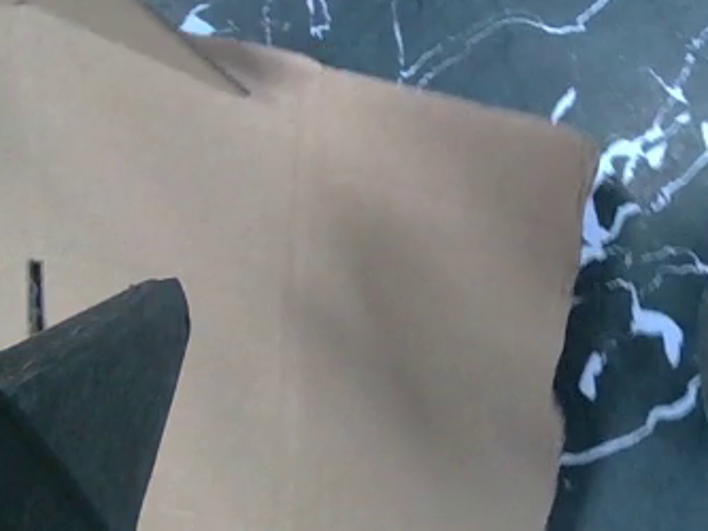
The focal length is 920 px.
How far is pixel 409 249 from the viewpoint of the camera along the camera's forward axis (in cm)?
23.2

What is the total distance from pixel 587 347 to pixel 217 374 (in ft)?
0.321

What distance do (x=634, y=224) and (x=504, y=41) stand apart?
2.31 inches

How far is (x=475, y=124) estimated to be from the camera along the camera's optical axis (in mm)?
223

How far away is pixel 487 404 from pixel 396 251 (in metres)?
0.045

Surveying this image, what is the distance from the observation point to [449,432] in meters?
0.237

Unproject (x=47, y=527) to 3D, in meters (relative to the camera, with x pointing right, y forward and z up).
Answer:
(-0.033, 0.111, -0.029)

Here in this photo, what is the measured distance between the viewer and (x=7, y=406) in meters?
0.102

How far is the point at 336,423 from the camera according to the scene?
0.807ft

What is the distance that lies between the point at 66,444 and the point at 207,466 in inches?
5.82

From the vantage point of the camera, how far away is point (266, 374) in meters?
0.250

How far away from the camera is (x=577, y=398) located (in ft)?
0.767

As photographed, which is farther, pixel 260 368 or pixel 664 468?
pixel 260 368

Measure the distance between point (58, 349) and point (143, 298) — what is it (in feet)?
0.081

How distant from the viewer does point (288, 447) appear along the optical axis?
25.1 cm

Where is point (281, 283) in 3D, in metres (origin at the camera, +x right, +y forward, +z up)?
(-0.018, 0.245, -0.004)

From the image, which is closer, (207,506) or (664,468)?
(664,468)

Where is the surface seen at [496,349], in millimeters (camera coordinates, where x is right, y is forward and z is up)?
(36, 230, -21)

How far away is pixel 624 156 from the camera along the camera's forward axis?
8.94 inches

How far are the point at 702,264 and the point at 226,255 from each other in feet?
0.403
